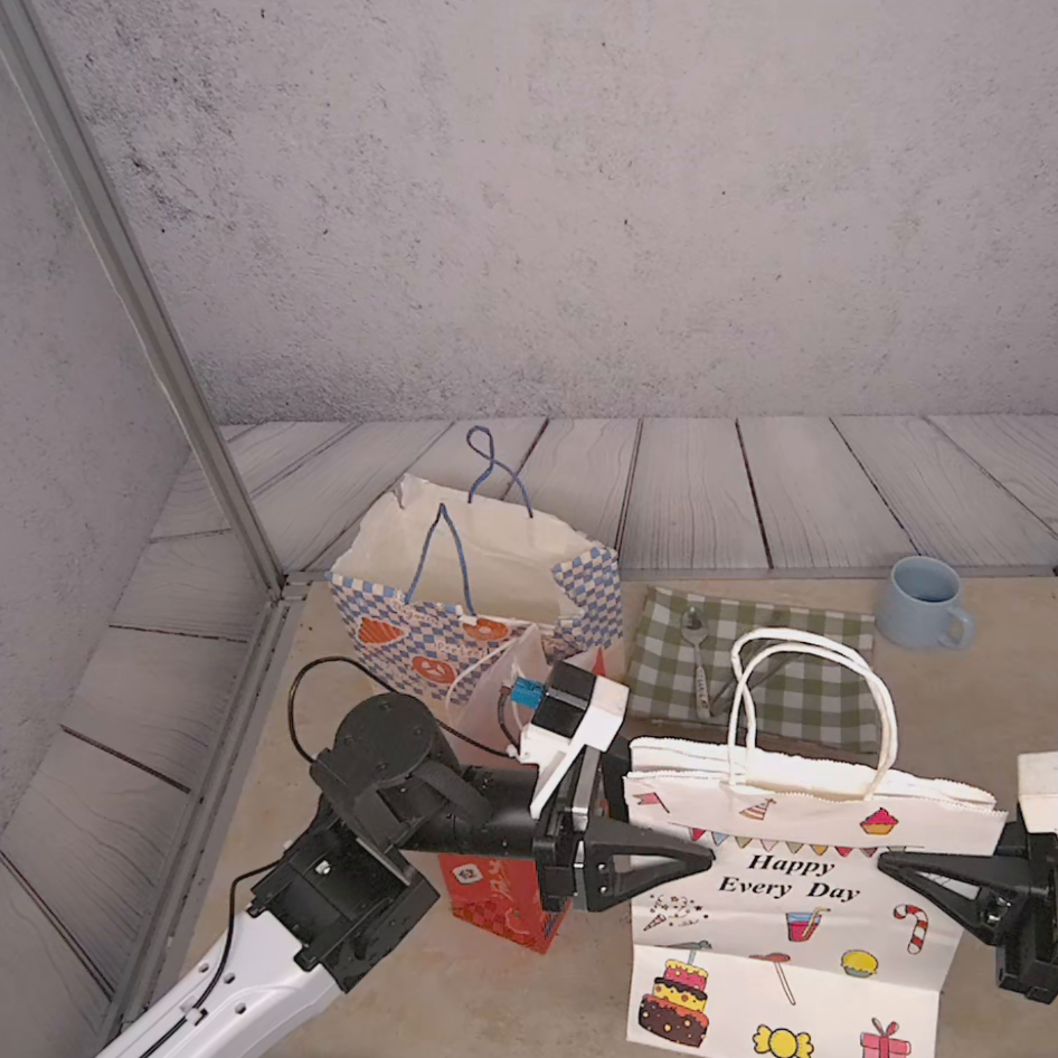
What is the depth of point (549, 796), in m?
0.491
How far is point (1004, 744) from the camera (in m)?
1.052
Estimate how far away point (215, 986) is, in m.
0.454
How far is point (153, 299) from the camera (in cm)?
93.6
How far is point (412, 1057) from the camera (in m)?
0.821
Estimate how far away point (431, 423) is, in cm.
108.2
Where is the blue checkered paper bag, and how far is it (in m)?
(426, 577), 0.851 m
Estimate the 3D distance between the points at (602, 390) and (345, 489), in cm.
38.9
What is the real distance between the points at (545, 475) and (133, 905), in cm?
70.6
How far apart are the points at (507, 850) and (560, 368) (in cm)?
68.8
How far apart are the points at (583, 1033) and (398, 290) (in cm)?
81.8
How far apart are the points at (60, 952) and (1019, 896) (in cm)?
84.8
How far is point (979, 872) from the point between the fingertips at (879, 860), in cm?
5.7
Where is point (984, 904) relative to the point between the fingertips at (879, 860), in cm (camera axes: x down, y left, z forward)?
2.0, -5.4, -2.0
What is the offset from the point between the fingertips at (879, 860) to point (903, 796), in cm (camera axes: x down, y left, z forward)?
-4.6, 0.1, -4.4
